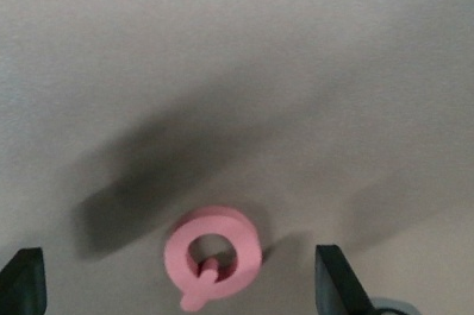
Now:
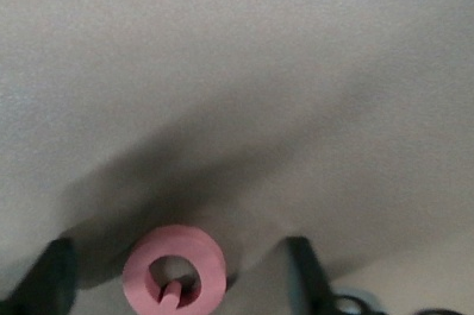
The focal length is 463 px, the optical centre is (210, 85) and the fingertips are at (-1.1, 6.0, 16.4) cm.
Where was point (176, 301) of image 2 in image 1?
[215, 275]
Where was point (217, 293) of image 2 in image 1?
[253, 266]
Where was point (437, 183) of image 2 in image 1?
[447, 163]
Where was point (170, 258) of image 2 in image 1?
[208, 236]
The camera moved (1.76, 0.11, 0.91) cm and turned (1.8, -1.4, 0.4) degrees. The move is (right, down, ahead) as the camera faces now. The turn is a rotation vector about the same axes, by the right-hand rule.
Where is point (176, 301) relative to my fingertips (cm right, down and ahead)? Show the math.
Match in image 1: (215, 275)
Lens distortion: small
With the camera's turn undone = (215, 275) rotated by (-1.8, 1.4, -0.4) degrees = (228, 292)
Shift in x = 228 - 176 = 52 px
Pixels from centre = 228 - 210 = 18 px
Depth = (focal length × move right - pixels from centre × move ahead) / shift = (463 × 1.76 - 18 × 0.91) / 52 = (814.88 - 16.38) / 52 = 798.5 / 52 = 15.4 cm
Right of the camera = (x - centre x) × depth / focal length = (176 - 210) × 15.4 / 463 = -1.1 cm
Down from the camera = (y - centre y) × depth / focal length = (301 - 85) × 15.4 / 463 = 7.2 cm
Offset = (right, down, depth) - fingertips = (-1.1, 7.2, 15.4) - (-1.1, 6.0, 16.4) = (0.0, 1.2, -1.0) cm
Between the fingers? maybe
